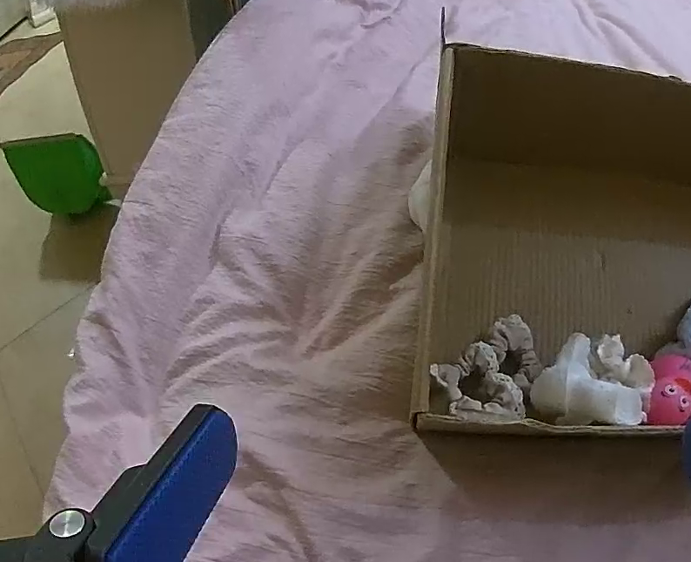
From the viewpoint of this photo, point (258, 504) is 25.3 cm away.
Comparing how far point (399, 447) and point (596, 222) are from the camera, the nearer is point (399, 447).
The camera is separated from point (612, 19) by 67.7 cm.
